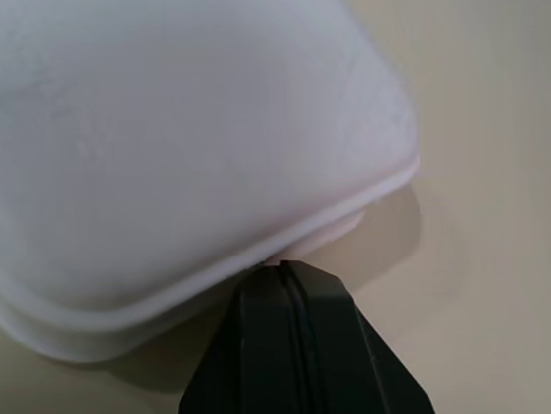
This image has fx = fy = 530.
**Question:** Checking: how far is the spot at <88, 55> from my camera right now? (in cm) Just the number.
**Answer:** 8.3

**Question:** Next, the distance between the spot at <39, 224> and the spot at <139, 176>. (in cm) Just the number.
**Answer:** 1.5

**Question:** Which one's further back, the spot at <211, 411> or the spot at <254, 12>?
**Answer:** spot at <254, 12>

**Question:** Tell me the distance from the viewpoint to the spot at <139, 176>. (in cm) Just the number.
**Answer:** 7.6

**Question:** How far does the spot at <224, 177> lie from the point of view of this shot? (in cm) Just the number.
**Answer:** 8.0

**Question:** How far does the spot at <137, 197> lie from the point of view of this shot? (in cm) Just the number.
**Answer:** 7.5

